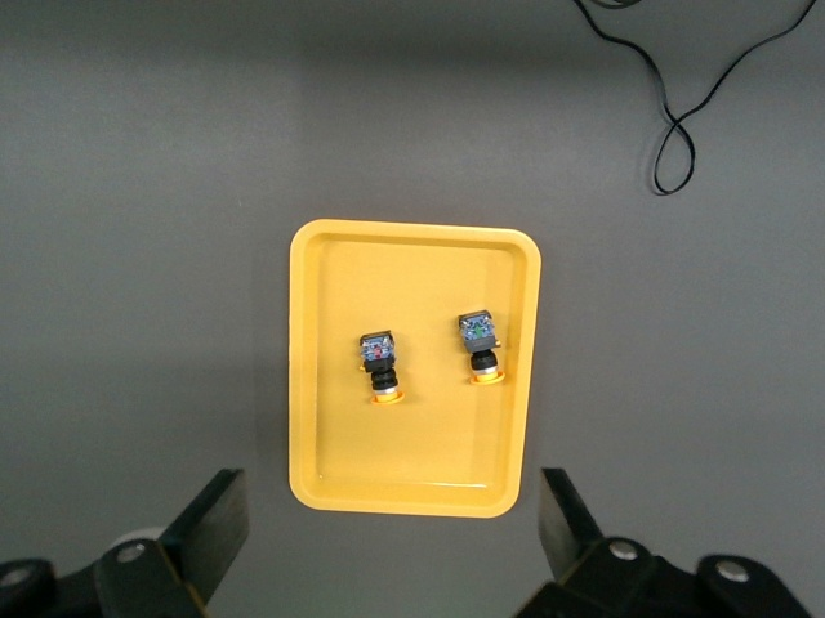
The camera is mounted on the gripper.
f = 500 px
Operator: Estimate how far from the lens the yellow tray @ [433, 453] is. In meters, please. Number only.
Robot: 0.59
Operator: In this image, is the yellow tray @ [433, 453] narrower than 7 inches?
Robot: no
